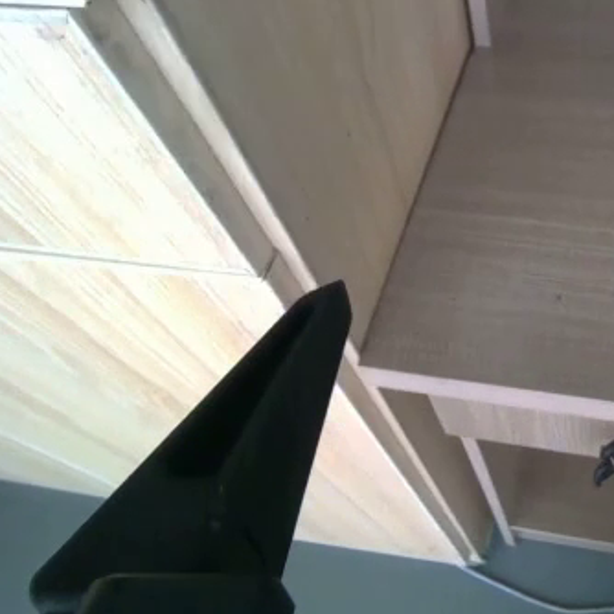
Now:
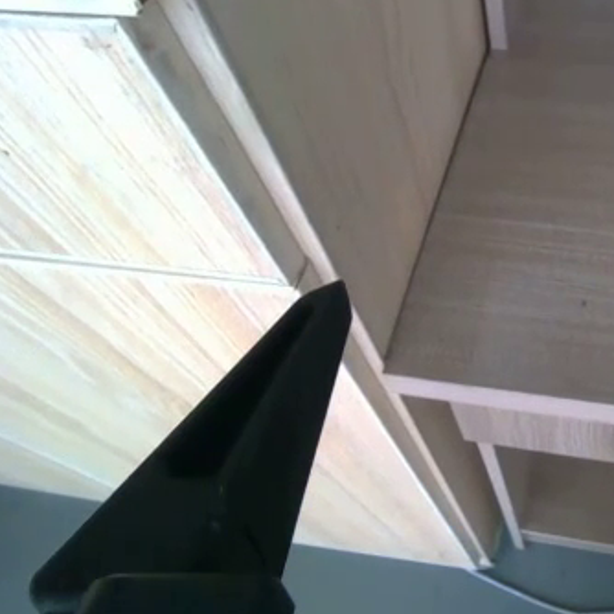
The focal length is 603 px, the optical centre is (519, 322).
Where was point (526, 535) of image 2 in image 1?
[517, 532]
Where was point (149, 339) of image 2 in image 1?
[127, 330]
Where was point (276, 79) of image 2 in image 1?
[238, 72]
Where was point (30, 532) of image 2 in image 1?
[26, 526]
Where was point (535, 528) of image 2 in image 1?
[526, 525]
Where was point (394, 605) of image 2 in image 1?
[385, 601]
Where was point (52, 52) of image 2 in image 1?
[8, 43]
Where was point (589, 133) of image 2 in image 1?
[569, 129]
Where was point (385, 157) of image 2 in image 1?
[358, 151]
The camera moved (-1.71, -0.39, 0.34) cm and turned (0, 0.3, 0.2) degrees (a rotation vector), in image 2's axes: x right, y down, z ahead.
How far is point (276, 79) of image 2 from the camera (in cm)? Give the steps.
Same point in image 1: (238, 72)
Lens distortion: small
Without the rotation = (238, 72) rotated by (0, -0.3, -0.2) degrees = (233, 72)
Parallax in x = 233 - 276 = -43 px
Pixels from centre = 233 - 519 = -286 px
Depth = (focal length * move right - pixels from centre * move ahead) / parallax = (603 * (-1.71) - (-286) * 0.34) / (-43) = (-1031.13 - (-97.24)) / (-43) = -933.89 / (-43) = 21.7 cm
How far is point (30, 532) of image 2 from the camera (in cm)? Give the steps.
Same point in image 1: (26, 526)
Lens distortion: small
Without the rotation = (26, 526) rotated by (0, -0.3, -0.2) degrees = (21, 529)
Parallax in x = 21 - 30 = -9 px, too small to triangulate
Depth by eye ≈ 102.4 cm
